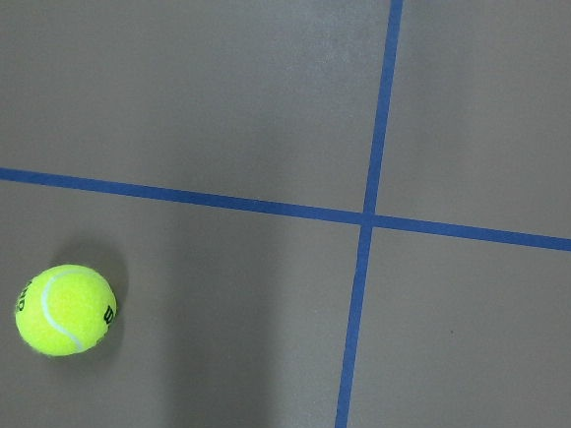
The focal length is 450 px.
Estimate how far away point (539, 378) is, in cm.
38.0
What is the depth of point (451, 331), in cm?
38.0
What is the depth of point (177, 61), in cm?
38.4
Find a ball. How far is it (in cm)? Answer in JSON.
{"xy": [66, 305], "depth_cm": 32.1}
